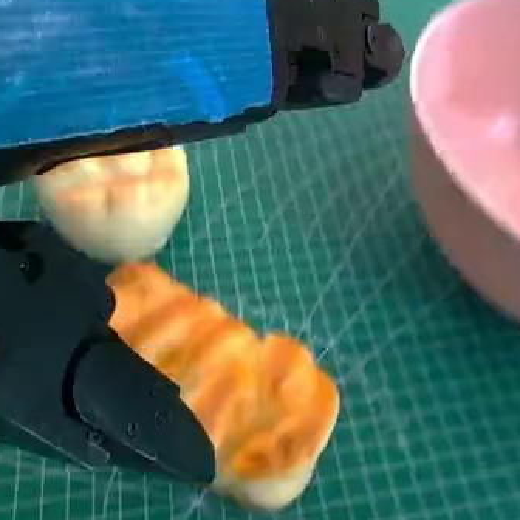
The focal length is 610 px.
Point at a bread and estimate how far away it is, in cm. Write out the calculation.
Pixel: (115, 206)
Edges: (47, 216), (185, 199)
Span in the image = √((185 − 47)² + (216 − 199)²) = 139 px
Real span ≈ 6.1 cm
Depth = focal length × real span ÷ span in the image = 610 × 6.1 ÷ 139 = 26.8 cm
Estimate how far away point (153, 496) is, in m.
0.23
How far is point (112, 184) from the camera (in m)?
0.26
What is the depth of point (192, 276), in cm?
29.6
